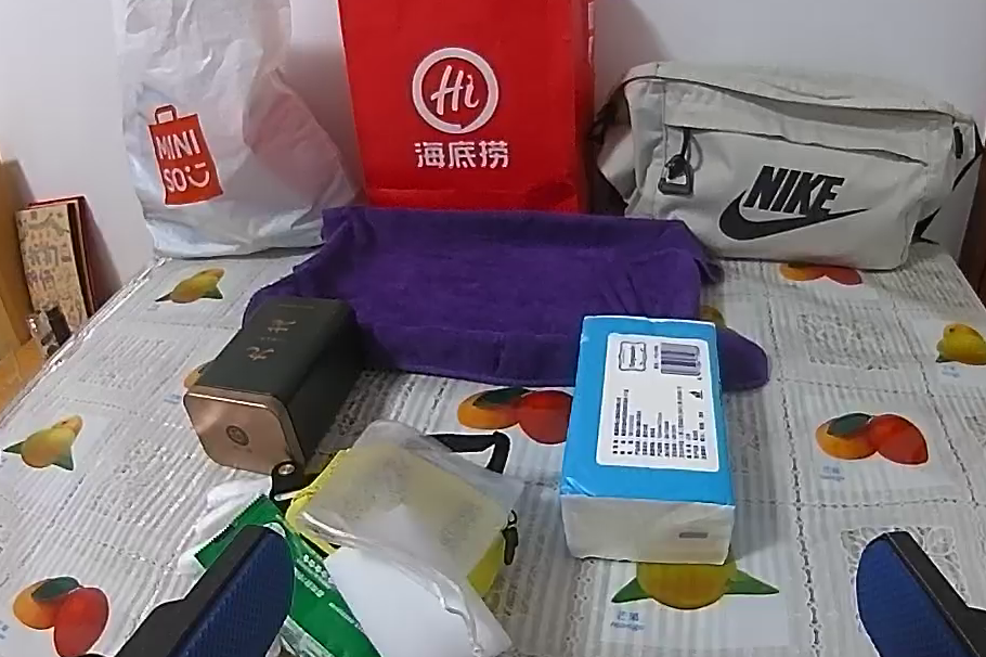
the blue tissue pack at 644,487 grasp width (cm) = 8.7
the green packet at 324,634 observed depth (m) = 0.286
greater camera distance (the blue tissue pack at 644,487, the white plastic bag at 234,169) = white plastic bag
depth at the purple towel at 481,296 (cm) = 57.1
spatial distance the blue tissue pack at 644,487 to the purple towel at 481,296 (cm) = 29.3
